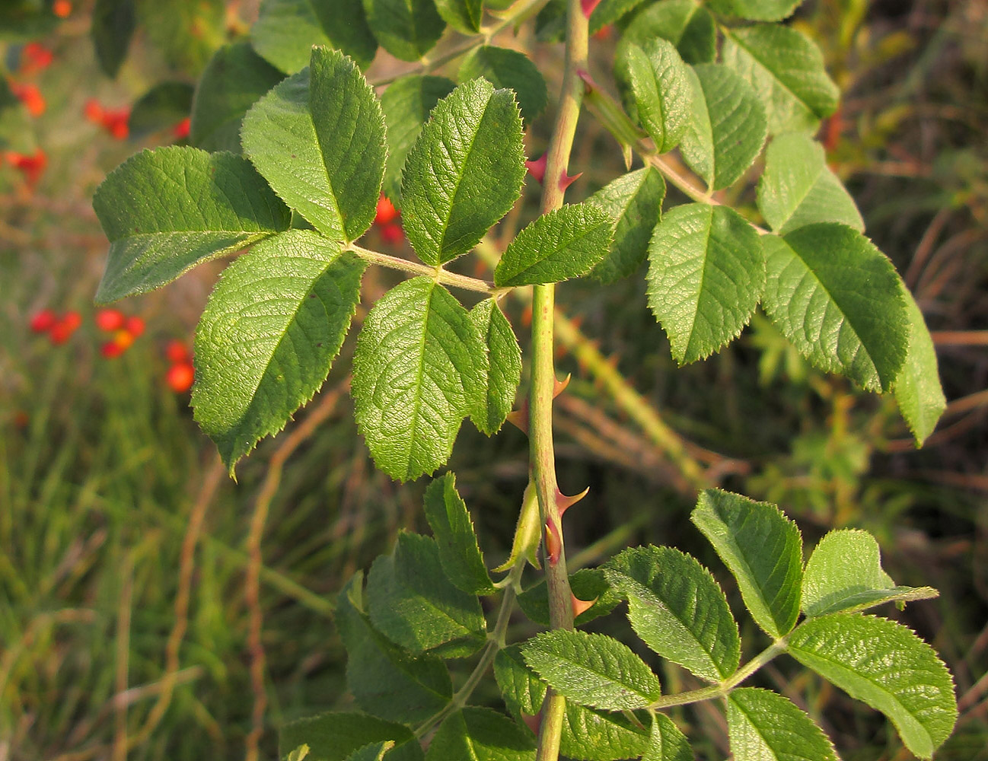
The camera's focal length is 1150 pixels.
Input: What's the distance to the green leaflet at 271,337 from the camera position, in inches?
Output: 5.6 inches
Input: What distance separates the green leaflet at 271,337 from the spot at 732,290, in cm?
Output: 6.4 centimeters
